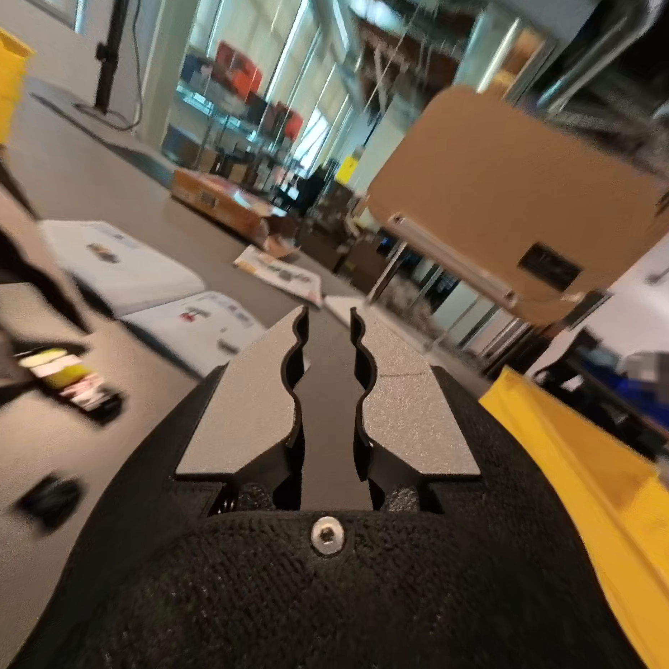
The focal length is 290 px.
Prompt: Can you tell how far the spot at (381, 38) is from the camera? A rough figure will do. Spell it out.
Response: four hundred thirty-three centimetres

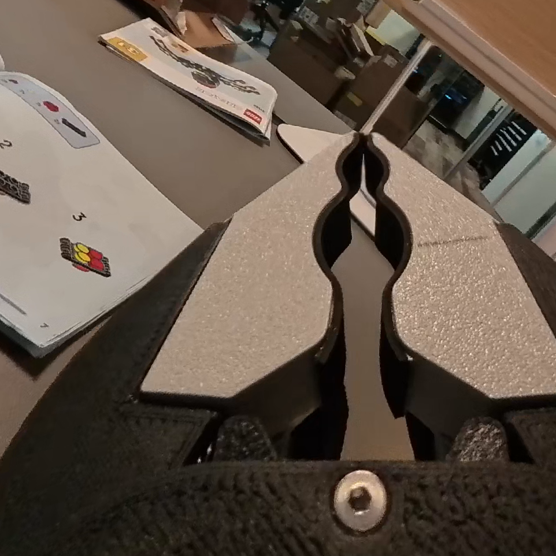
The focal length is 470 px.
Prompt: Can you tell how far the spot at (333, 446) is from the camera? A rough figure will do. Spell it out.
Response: twenty centimetres

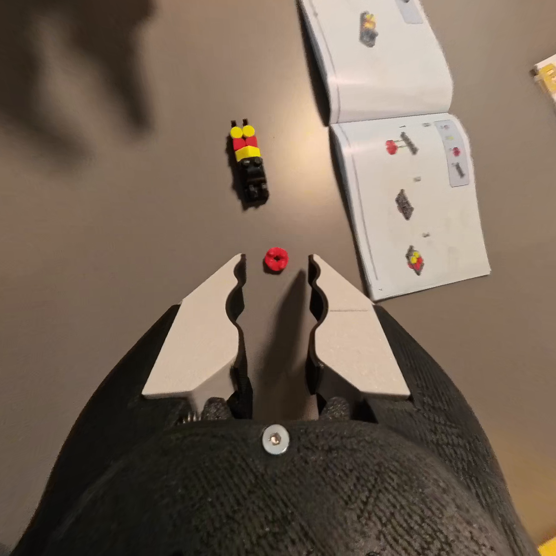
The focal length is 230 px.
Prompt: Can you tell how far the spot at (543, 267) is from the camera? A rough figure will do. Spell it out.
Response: nineteen centimetres

